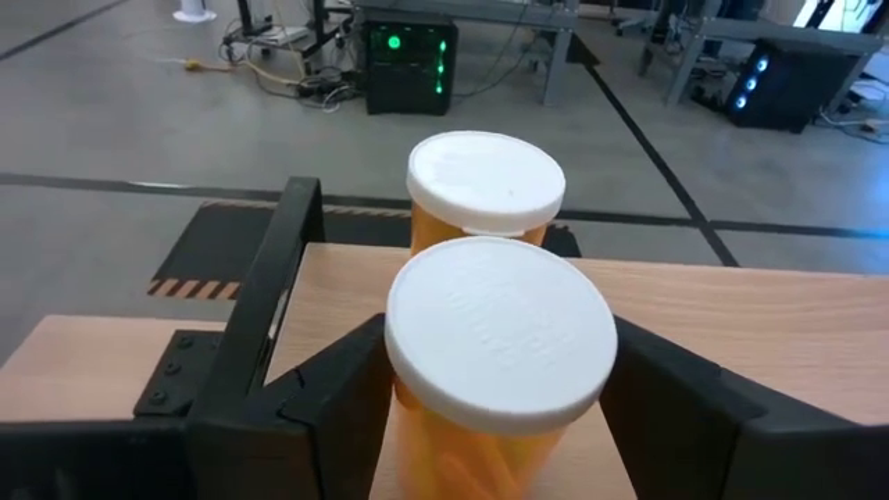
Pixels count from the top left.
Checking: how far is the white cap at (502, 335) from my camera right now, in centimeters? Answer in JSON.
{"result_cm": 8.7}
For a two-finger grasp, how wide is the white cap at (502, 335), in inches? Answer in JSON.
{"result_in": 1.7}
